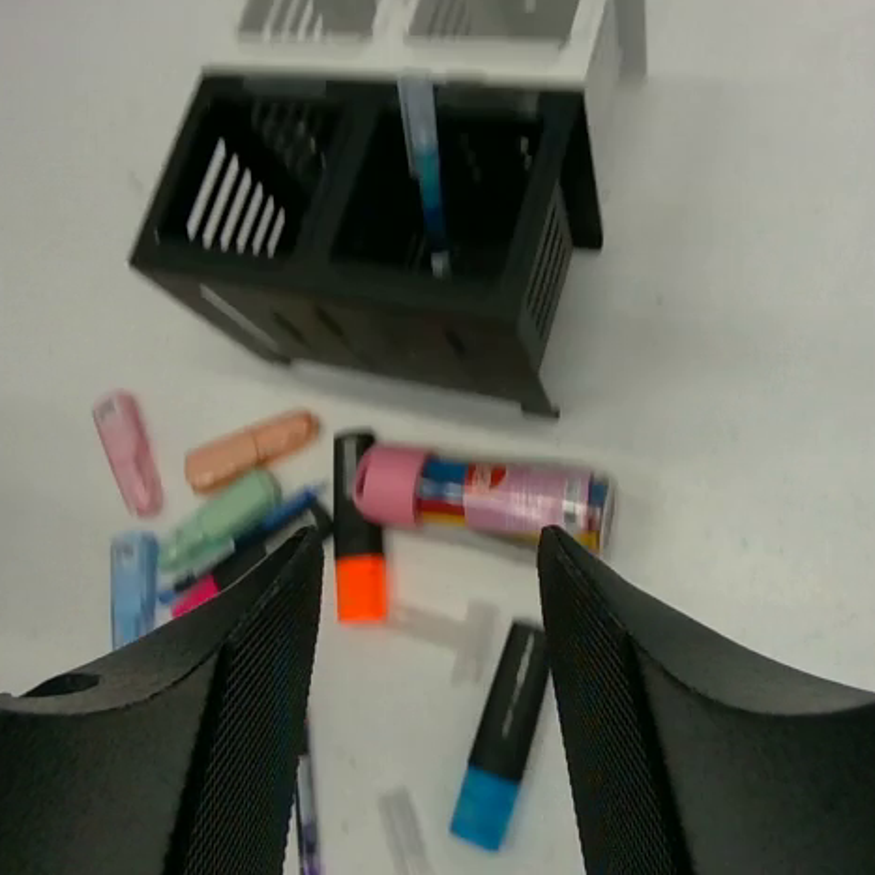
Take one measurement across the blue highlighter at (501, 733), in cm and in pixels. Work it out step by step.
Physical size ~ 2.6 cm
Endpoints: (478, 727), (530, 742)
Size in pixels = sqrt((530 - 478)**2 + (742 - 727)**2) = 54 px
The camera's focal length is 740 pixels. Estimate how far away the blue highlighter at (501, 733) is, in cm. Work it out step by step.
Distance = focal length * physical size / size in pixels = 740 * 2.6 / 54 = 35.6 cm
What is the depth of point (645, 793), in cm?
7.2
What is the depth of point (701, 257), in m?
0.398
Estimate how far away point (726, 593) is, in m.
0.353
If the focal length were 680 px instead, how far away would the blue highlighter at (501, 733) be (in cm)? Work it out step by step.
Distance = focal length * physical size / size in pixels = 680 * 2.6 / 54 = 32.7 cm
